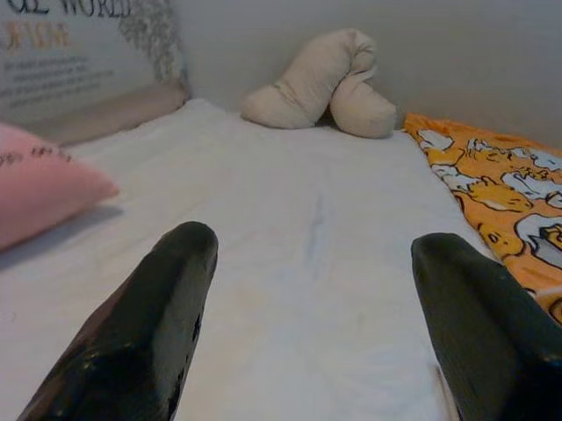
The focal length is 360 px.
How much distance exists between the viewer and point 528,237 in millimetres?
560

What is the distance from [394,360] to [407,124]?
3.313ft

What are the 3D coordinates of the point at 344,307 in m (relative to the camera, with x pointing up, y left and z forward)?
(-0.106, -0.068, 0.396)

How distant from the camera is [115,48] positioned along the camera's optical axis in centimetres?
87.6

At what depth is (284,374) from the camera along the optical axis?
1.019 ft

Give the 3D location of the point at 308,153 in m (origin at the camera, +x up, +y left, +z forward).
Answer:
(0.137, -0.060, 0.850)

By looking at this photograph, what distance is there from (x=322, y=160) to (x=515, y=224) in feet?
1.311

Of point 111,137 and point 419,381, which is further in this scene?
point 111,137

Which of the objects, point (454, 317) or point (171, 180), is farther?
point (171, 180)

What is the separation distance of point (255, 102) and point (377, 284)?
76.2 centimetres

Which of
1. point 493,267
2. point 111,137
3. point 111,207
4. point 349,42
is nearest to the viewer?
point 493,267

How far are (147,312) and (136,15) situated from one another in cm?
110.4

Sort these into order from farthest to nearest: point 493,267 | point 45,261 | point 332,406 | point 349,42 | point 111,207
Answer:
1. point 349,42
2. point 111,207
3. point 45,261
4. point 332,406
5. point 493,267

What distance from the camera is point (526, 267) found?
0.480 m

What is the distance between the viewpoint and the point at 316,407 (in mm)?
286

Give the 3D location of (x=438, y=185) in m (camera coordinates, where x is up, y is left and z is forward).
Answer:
(0.056, -0.330, 0.759)

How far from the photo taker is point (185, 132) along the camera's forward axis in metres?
0.895

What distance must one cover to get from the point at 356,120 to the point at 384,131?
0.296ft

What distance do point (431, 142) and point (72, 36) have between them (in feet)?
3.009

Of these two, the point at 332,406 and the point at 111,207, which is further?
the point at 111,207

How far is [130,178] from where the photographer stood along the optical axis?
62.6 centimetres

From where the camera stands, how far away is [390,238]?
544 mm

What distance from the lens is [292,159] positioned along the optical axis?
81.2 cm
